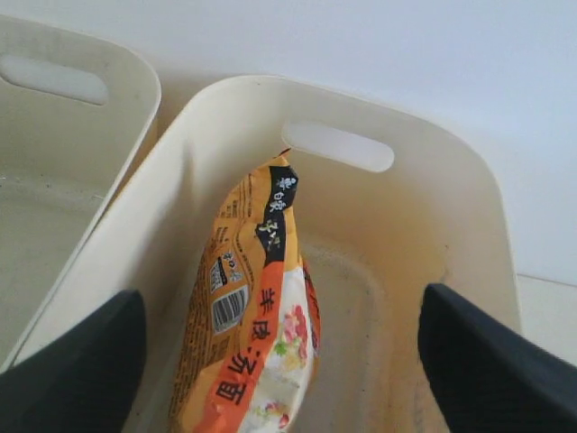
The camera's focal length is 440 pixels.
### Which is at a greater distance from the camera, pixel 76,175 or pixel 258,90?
pixel 76,175

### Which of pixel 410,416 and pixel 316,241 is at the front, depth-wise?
pixel 410,416

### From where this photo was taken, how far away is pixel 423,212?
~30.2 cm

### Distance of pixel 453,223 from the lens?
~27.3 cm

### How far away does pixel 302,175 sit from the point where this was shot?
~33.4 cm

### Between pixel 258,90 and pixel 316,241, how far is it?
~14.9 cm

